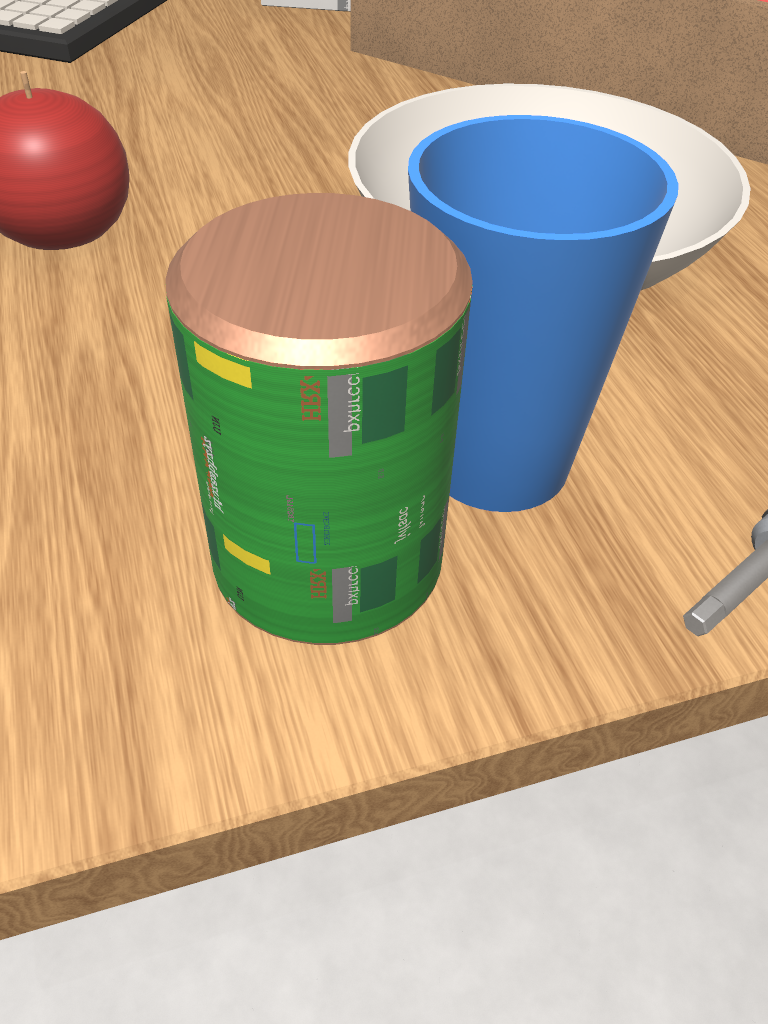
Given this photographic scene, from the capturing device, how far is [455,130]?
0.271 metres

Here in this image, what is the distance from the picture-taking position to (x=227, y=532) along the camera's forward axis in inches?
9.77

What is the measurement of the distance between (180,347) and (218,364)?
0.056 feet

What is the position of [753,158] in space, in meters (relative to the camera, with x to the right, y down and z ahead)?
(0.207, -0.198, 0.509)

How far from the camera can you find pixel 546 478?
30.5cm

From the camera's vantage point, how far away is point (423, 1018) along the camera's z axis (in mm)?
905

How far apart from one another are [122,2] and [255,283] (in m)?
0.528

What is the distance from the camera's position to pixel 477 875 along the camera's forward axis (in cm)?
100.5

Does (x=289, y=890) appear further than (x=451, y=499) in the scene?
Yes

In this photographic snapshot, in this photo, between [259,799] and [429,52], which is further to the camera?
[429,52]

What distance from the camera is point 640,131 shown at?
0.446m

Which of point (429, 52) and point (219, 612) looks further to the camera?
point (429, 52)

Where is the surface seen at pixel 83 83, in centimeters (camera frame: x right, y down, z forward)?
(-18.5, -26.4, 55.9)

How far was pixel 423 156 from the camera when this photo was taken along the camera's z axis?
0.855ft

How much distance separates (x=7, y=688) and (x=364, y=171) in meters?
0.268

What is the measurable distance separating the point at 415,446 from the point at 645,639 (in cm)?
10.6

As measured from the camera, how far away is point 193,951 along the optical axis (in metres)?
0.943
